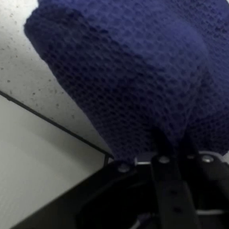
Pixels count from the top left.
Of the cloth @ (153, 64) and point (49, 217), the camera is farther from the cloth @ (153, 64).
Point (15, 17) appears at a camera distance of 26.1 centimetres.
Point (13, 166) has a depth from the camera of 23.4 centimetres.
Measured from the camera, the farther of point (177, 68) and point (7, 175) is point (7, 175).
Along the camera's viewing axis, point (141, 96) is 14.3 centimetres out.
